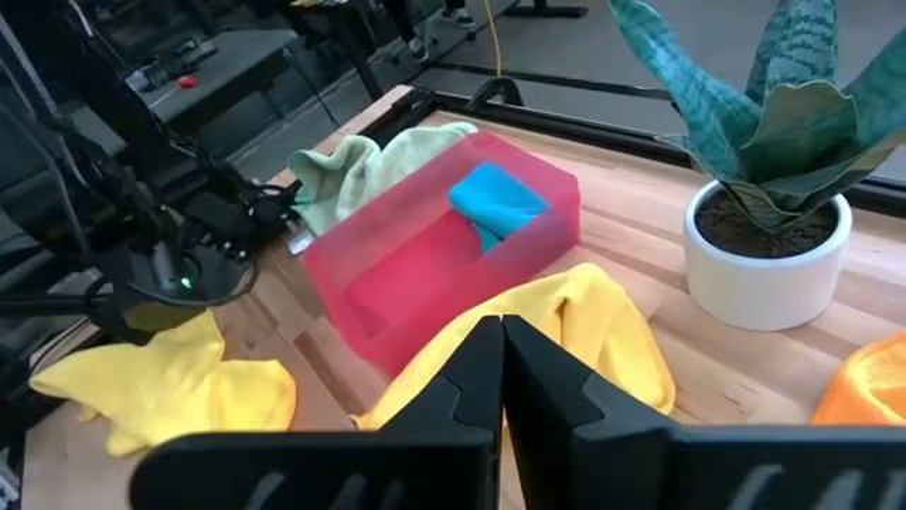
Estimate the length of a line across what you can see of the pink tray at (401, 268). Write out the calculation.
Actual size: about 25.5 cm
Edge pixels: (335, 322), (552, 166)
Size in pixels = sqrt((552 - 335)^2 + (322 - 166)^2) = 267 px
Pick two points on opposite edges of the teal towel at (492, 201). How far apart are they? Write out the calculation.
Actual size: about 7.0 cm
Edge pixels: (468, 219), (521, 182)
Size in pixels = sqrt((521 - 468)^2 + (219 - 182)^2) = 65 px
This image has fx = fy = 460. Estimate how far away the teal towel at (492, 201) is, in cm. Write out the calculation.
Distance = focal length * actual size / size in pixels = 460 * 7.0 / 65 = 49.5 cm
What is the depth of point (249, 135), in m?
3.482
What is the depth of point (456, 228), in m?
0.547
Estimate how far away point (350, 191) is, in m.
0.623
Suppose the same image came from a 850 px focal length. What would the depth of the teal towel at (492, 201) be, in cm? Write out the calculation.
Distance = focal length * actual size / size in pixels = 850 * 7.0 / 65 = 91.5 cm
